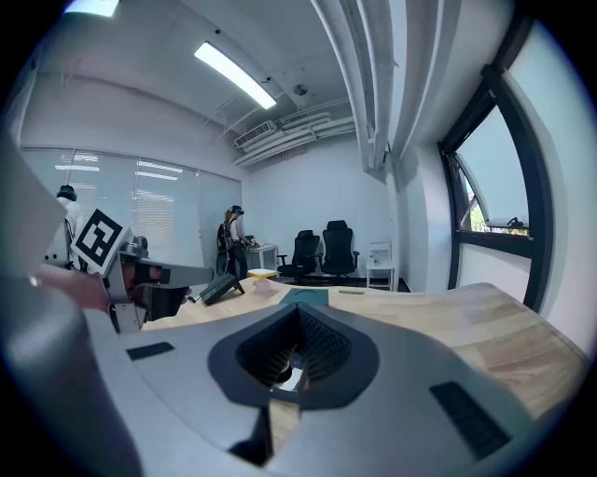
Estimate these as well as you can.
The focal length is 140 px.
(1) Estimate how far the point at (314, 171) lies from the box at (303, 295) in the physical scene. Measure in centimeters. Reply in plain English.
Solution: Measured point to point, the box at (303, 295) and the point at (314, 171) are 267.0 cm apart.
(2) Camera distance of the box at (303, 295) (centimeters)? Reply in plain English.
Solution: Along the camera's viewing axis, the box at (303, 295) is 48.9 cm out.
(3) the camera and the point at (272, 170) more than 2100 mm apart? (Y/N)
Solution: Y.
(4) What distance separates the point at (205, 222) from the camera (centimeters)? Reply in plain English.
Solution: The point at (205, 222) lies at roughly 251.3 cm from the camera.
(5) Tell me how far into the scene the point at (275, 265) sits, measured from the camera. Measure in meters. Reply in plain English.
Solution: Seen from the camera, the point at (275, 265) lies at a depth of 3.114 m.
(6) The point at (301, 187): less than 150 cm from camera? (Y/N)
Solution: N.
